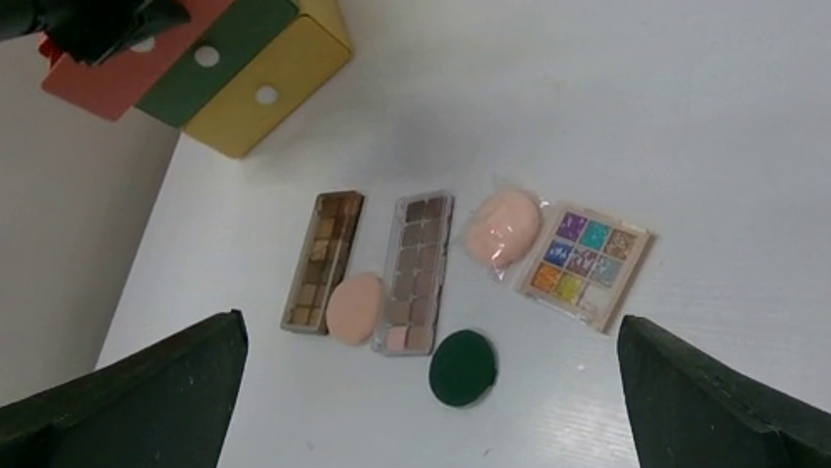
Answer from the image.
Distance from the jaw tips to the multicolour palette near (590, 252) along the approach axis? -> 18.8 centimetres.
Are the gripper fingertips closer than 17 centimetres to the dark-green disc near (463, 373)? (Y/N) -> N.
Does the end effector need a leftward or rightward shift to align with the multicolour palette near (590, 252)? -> Right.
